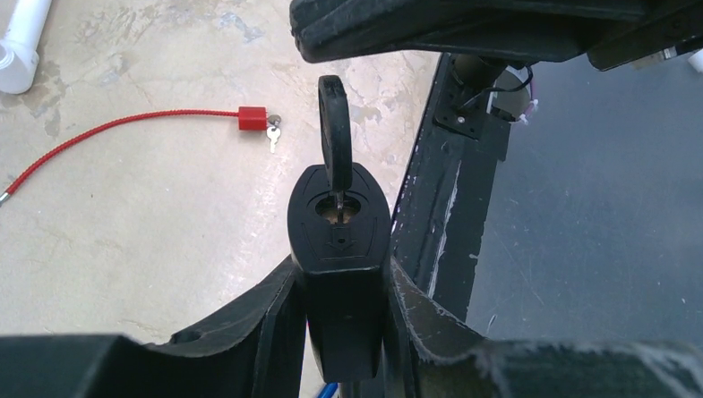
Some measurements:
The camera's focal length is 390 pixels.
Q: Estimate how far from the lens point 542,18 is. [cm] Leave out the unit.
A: 10.0
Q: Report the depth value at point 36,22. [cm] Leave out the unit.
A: 41.7
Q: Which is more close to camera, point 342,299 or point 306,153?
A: point 342,299
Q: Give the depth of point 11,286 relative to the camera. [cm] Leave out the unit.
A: 35.2
